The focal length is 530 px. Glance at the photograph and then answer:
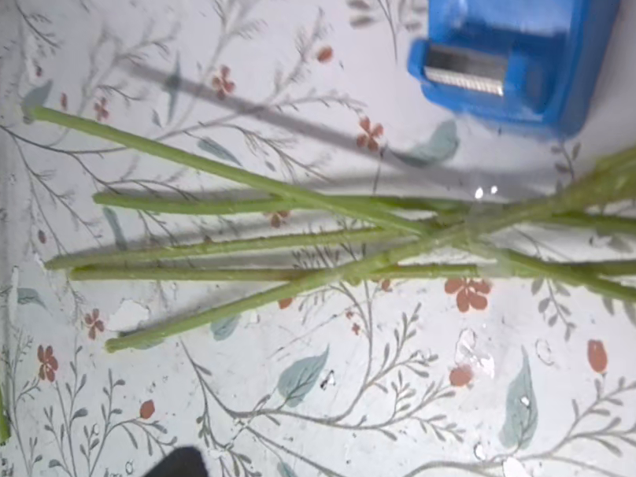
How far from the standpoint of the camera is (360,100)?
0.211 meters

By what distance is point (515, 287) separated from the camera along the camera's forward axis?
17.4cm

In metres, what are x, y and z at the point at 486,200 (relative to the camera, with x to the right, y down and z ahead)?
(0.060, -0.012, 0.179)

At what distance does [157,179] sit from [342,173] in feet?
0.363

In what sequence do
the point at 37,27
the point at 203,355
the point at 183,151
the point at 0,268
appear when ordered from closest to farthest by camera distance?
the point at 183,151, the point at 203,355, the point at 37,27, the point at 0,268

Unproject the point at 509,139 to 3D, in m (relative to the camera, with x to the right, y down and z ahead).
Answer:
(0.066, -0.032, 0.172)

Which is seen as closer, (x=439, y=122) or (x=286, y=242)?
(x=439, y=122)

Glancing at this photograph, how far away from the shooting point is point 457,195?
18.6 centimetres

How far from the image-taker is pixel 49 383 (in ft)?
1.147

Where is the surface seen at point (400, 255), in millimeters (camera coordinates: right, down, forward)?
(32, 6, 198)

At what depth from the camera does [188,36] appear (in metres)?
0.272

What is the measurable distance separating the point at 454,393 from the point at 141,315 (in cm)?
17.1

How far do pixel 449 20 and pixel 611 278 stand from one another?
92 mm

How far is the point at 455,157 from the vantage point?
0.609 feet

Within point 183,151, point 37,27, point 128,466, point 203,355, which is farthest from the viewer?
point 37,27

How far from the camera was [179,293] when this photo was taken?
0.282 meters

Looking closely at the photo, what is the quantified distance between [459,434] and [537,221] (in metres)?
0.078

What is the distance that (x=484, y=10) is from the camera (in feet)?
0.477

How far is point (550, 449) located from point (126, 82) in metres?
0.259

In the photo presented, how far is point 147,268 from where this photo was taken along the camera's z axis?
29.5cm

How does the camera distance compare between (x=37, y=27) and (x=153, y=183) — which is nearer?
(x=153, y=183)

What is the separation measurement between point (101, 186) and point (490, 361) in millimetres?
226

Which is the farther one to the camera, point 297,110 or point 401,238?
point 297,110
